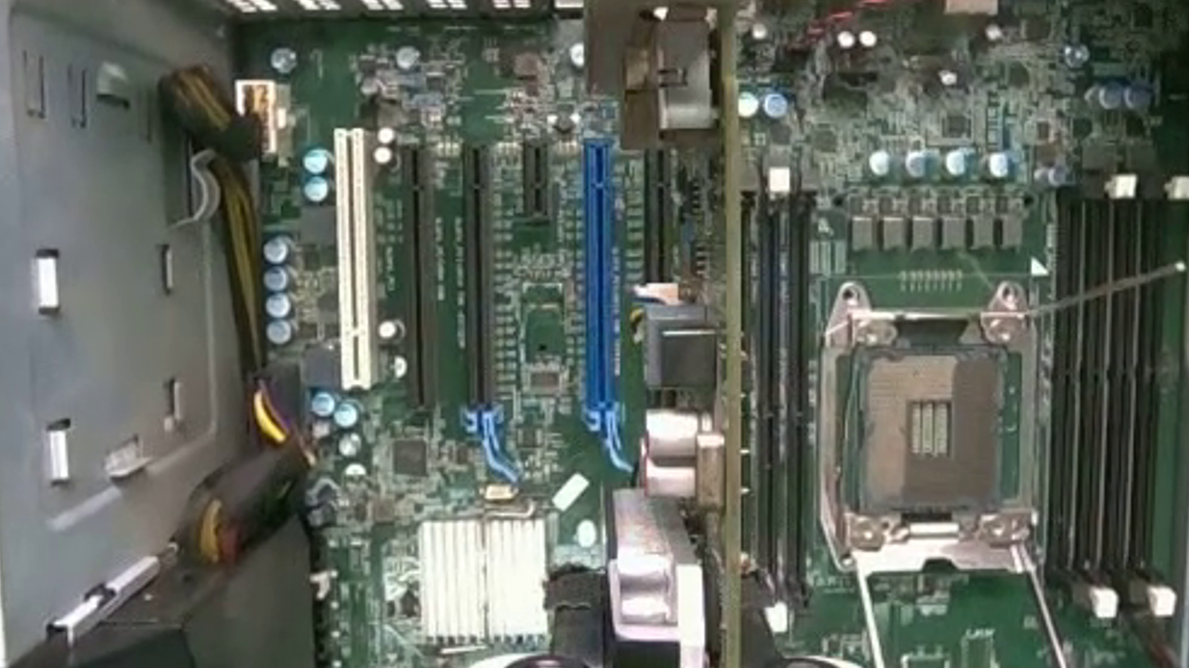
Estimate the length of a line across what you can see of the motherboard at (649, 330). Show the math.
Actual size ≈ 31.6 cm
Endpoints: (271, 323), (1178, 342)
Apparent size = √((1178 − 271)² + (342 − 323)²) = 907 px
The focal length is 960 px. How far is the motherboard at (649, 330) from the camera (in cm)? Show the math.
Distance = focal length × actual size ÷ apparent size = 960 × 31.6 ÷ 907 = 33.4 cm
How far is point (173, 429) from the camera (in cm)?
27.2
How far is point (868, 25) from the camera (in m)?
0.32
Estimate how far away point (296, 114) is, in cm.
32.2
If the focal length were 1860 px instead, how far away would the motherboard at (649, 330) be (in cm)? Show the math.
Distance = focal length × actual size ÷ apparent size = 1860 × 31.6 ÷ 907 = 64.8 cm
